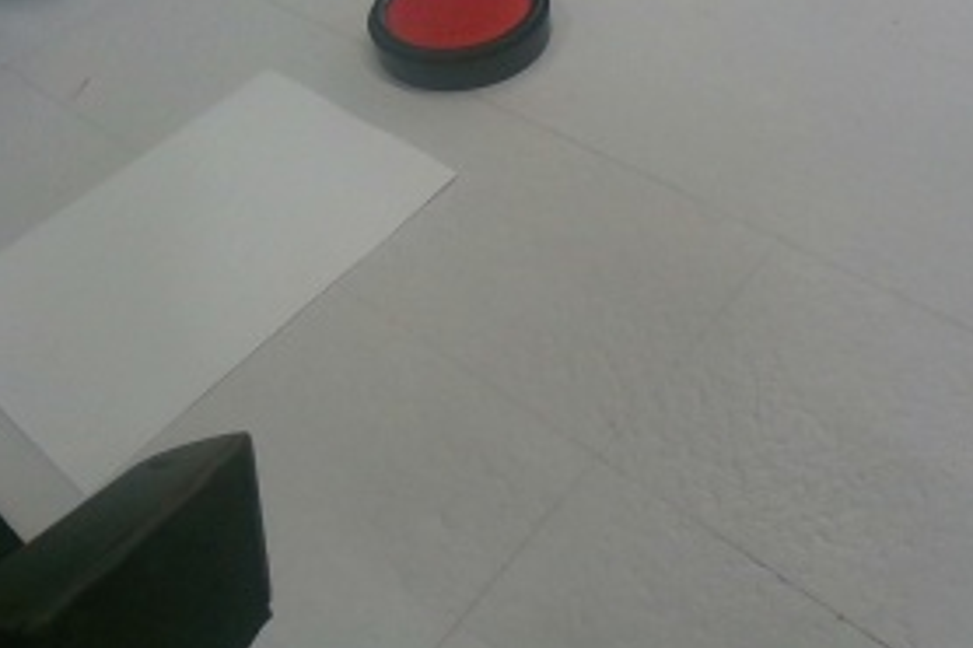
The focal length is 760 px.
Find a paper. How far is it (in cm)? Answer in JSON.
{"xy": [127, 302], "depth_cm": 23.7}
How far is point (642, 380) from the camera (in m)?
0.21
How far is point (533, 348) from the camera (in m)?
0.22
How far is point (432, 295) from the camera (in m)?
0.23
